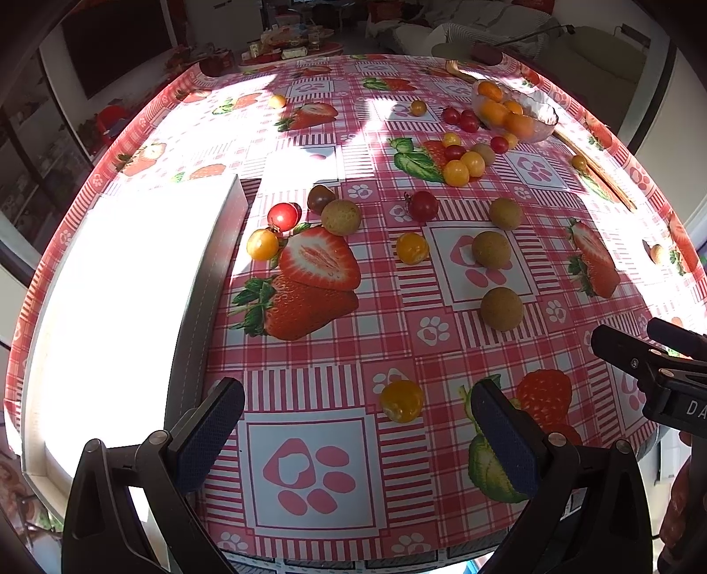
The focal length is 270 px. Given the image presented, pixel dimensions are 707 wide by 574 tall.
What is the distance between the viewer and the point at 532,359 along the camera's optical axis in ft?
0.470

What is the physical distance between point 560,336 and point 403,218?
14.3cm

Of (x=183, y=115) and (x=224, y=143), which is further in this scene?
(x=183, y=115)

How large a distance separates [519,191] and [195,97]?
60.3 cm

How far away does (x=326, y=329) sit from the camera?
0.514 ft

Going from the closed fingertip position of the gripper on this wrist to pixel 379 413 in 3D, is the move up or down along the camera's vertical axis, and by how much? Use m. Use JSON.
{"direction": "down", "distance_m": 0.024}

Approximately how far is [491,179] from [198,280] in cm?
25.6

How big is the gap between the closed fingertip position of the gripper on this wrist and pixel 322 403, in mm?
27

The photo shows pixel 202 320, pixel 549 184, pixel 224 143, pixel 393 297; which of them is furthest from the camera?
pixel 224 143

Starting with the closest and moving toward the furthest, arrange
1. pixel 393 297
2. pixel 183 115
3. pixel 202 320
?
pixel 202 320 → pixel 393 297 → pixel 183 115

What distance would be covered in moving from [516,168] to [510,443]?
27.8 centimetres

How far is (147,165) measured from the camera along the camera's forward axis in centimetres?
26.3

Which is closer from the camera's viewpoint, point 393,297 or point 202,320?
point 202,320

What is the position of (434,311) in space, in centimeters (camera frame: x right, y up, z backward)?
(4.7, -0.5, -16.0)

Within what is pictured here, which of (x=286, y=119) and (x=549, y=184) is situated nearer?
(x=549, y=184)

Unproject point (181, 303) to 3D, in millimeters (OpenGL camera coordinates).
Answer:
(-95, -1, -127)

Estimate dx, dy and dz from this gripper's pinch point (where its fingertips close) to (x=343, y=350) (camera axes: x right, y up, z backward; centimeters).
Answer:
(-0.7, 0.8, -2.0)

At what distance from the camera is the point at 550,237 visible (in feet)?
0.614

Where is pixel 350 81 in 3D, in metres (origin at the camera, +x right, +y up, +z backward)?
(-0.010, 0.370, -0.347)

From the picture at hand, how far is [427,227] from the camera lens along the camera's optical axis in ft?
0.622

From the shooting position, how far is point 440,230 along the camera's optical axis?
0.188m

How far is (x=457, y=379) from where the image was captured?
14.1cm

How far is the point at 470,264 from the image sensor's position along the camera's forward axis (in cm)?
17.5

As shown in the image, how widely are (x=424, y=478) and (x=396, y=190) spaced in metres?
0.204

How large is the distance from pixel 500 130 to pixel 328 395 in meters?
0.344

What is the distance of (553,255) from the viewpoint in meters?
0.179

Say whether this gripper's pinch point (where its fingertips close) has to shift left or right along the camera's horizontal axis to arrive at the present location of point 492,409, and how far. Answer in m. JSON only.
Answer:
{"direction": "right", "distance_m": 0.051}
